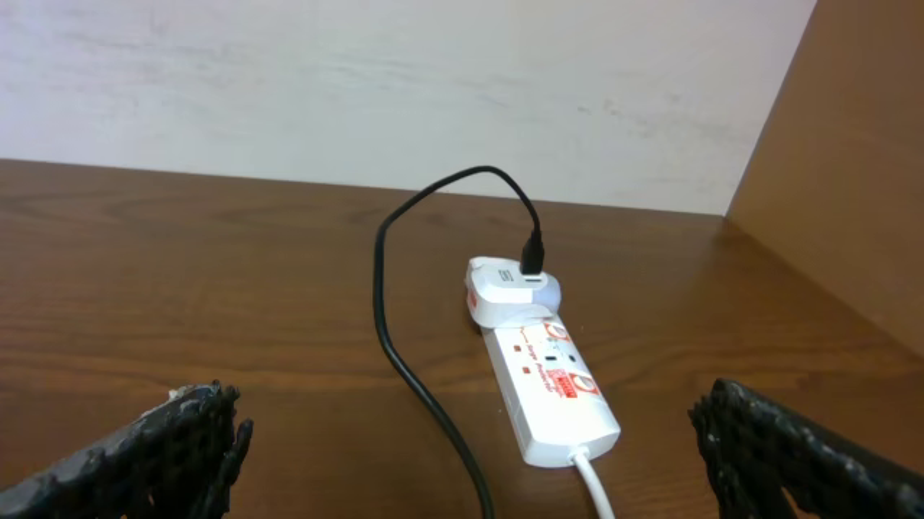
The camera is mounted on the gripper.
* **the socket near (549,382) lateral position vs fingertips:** 2.4 inches right
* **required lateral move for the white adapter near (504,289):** right
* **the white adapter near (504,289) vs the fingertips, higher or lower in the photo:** higher
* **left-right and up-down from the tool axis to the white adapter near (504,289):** 1.3 inches right and 3.8 inches down
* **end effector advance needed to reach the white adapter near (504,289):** 9.4 inches
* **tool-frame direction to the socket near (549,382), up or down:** down
